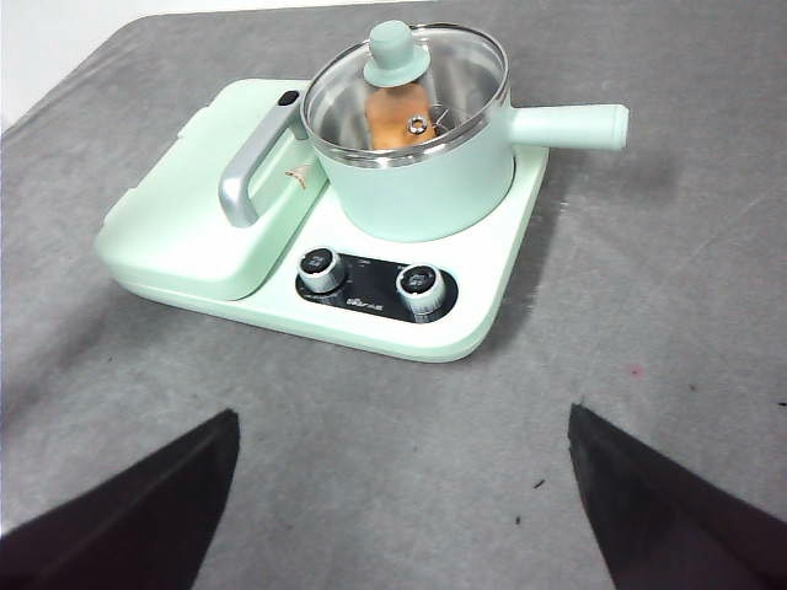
* **sideways and up-down fingertip shift to the lid at pixel [455, 64]:** 4 centimetres to the right, 8 centimetres up
* **sensor-to-lid at pixel [455, 64] distance:** 45 centimetres
